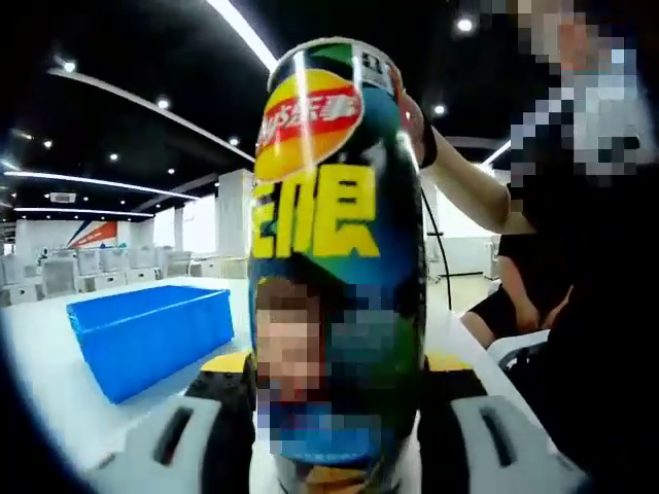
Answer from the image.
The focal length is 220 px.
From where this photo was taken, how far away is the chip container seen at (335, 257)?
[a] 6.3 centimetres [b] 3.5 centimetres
a
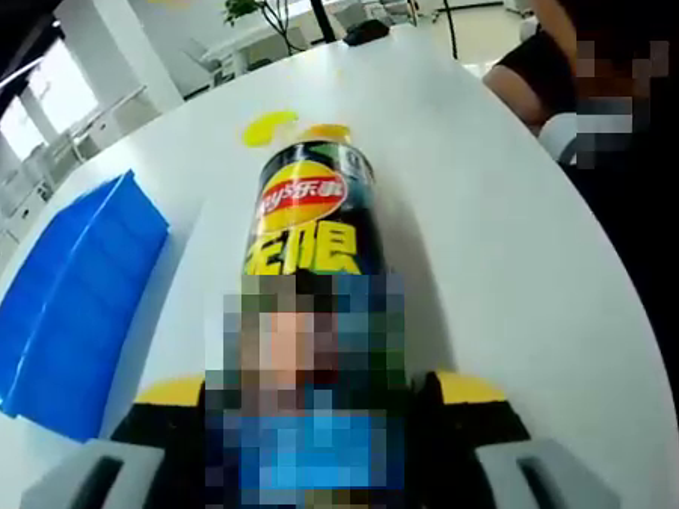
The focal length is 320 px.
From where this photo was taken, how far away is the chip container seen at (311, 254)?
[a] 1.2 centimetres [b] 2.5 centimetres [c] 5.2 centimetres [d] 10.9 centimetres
d
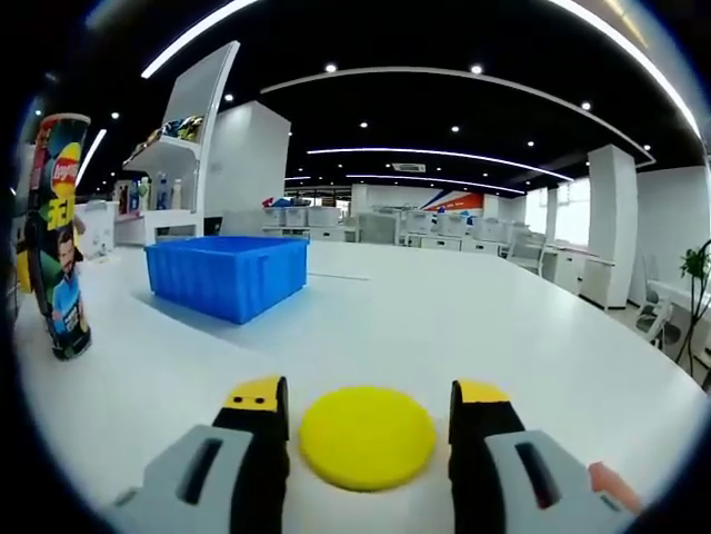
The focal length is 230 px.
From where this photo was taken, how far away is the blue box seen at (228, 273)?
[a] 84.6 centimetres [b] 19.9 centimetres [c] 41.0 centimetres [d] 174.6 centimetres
b
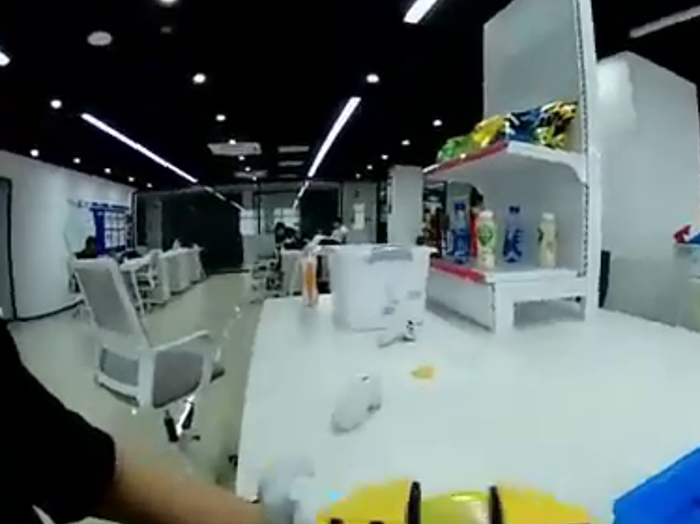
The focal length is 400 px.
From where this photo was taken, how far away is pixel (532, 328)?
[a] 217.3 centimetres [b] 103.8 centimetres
b
